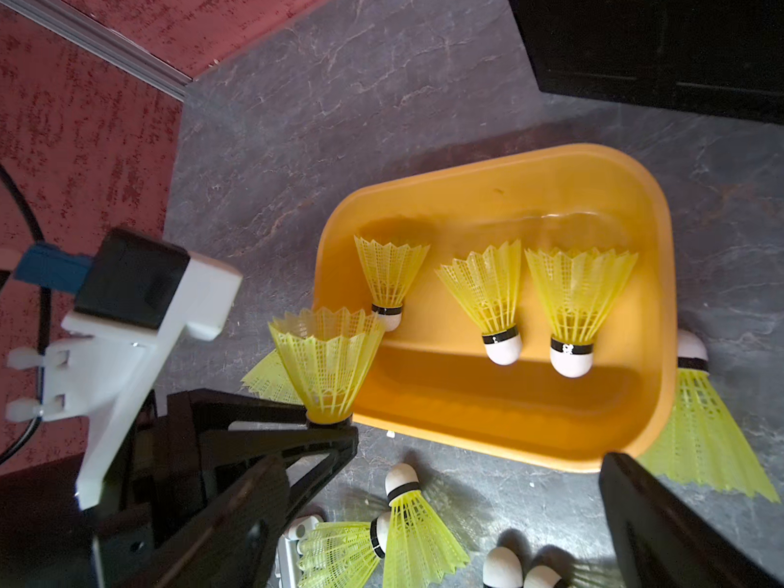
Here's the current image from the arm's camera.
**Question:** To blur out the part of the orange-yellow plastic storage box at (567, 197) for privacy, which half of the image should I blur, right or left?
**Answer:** right

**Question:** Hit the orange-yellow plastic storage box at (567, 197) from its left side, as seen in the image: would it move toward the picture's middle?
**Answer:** no

